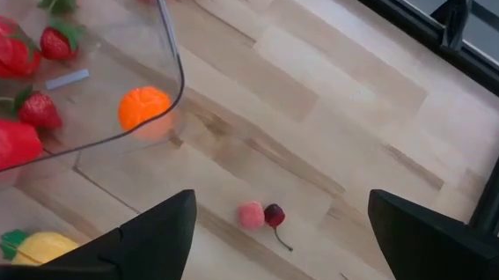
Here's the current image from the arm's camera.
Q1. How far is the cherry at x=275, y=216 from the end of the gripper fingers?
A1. Around 18.4 cm, I'd say.

